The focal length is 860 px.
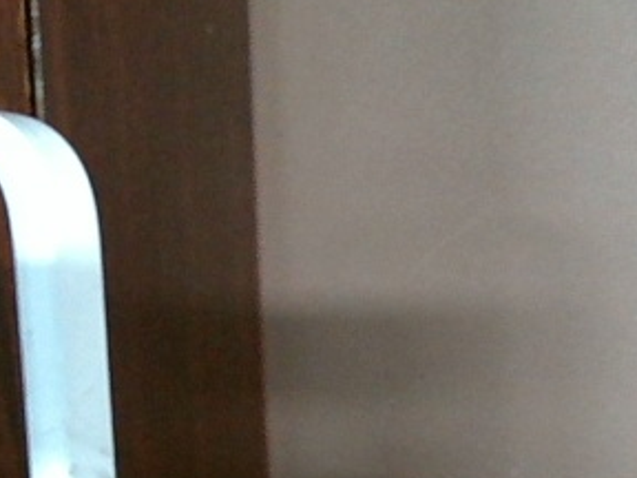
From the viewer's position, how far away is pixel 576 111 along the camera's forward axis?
247mm

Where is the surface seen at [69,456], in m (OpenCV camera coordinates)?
(-0.038, 0.033, 0.132)

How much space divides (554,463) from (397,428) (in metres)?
0.051

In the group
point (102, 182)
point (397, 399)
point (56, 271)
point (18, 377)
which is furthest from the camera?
point (397, 399)

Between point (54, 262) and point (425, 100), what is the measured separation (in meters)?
0.158

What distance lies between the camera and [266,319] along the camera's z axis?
288 millimetres

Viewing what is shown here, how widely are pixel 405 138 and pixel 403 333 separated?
0.061 metres

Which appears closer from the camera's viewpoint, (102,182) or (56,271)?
(56,271)

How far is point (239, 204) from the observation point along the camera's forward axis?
0.270m

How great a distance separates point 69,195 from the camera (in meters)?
0.135

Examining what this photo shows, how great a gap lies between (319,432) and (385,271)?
59mm

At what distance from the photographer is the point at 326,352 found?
0.280m

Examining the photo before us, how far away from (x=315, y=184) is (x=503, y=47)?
7.2 cm

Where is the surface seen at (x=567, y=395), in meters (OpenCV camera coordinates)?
(0.075, 0.047, 0.250)

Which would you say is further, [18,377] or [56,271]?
[18,377]

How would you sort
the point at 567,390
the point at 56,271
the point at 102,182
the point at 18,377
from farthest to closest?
the point at 567,390 → the point at 102,182 → the point at 18,377 → the point at 56,271

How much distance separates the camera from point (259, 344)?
28.0 cm

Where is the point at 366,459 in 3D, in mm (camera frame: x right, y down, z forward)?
(16, 72, 276)

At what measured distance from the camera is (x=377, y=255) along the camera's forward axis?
0.272m

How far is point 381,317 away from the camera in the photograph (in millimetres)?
272

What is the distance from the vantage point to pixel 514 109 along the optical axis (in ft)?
0.833

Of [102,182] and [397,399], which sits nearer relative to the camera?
[102,182]

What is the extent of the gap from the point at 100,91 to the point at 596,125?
0.137 m
